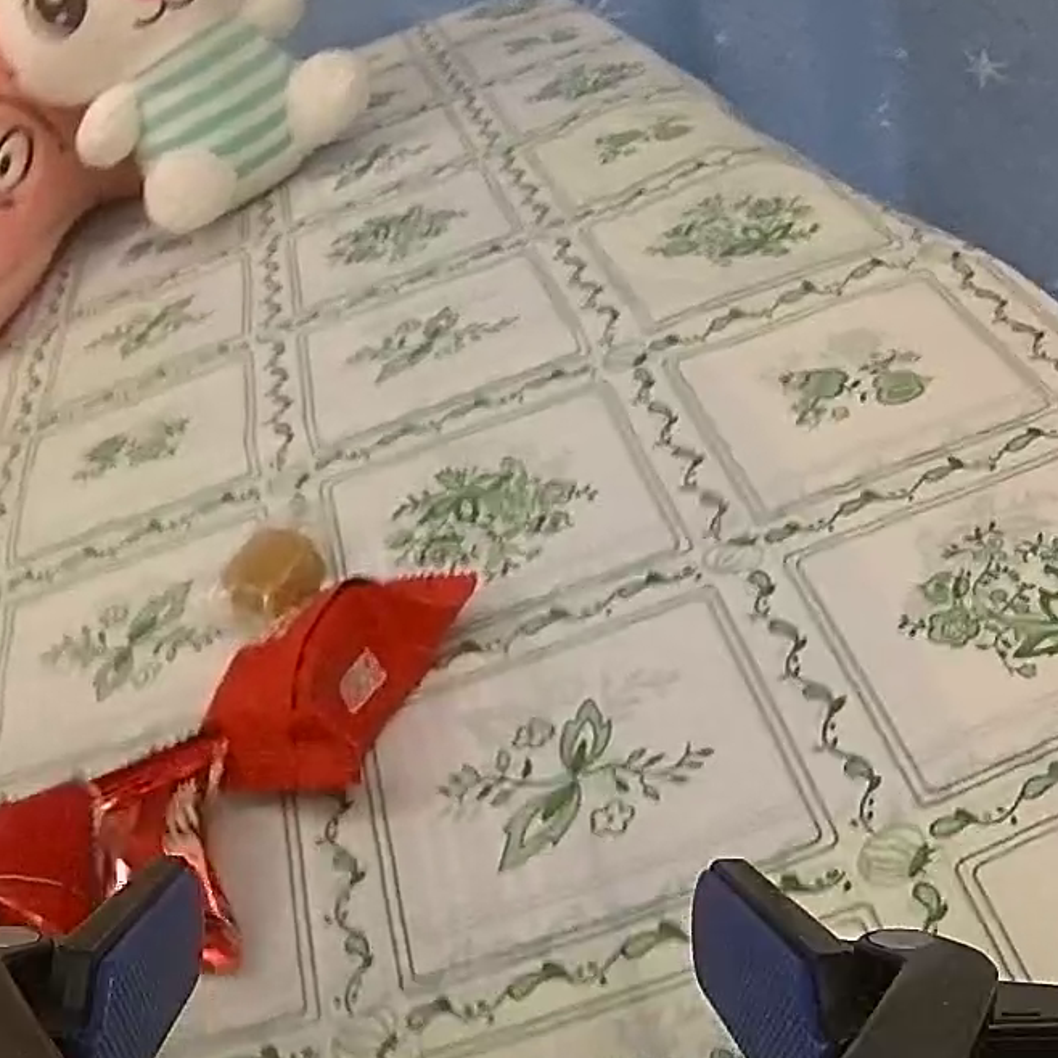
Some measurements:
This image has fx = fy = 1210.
Which way, leftward or rightward in the camera's view, must the larger red packet at (301, 705) be slid to knock into the white bunny plush?
(A) leftward
(B) rightward
A
Loading items starting from the right side of the image, is the larger red packet at (301, 705) loaded before or after the white bunny plush?
(A) before
(B) after
A
For the larger red packet at (301, 705) and the white bunny plush to be equally far from the camera by moving only the white bunny plush, should the white bunny plush go away from the camera or toward the camera?
(A) toward the camera
(B) away from the camera
A
If the white bunny plush were picked up and set down right beside the larger red packet at (301, 705), would it have moved mostly toward the camera or away from the camera?
(A) away from the camera
(B) toward the camera
B
